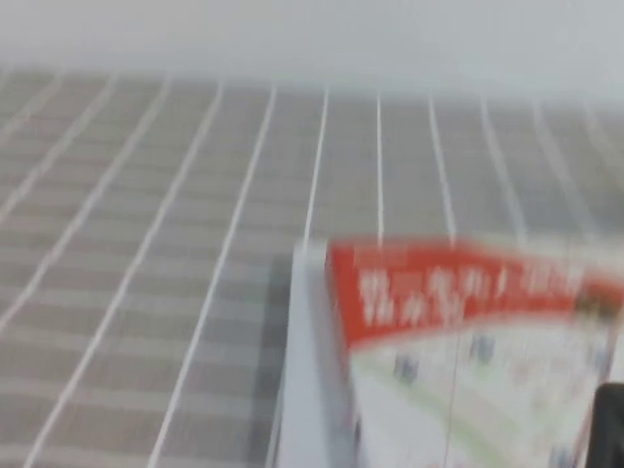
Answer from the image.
In the real scene, the surface at x=455, y=29 and the surface at x=296, y=190 are separated by 262 millimetres, point to point.
From the viewpoint of this photo, the surface at x=164, y=381 is 385 millimetres away.
A straight line from the surface at x=276, y=3 to the surface at x=164, y=381 would be 449 millimetres long.
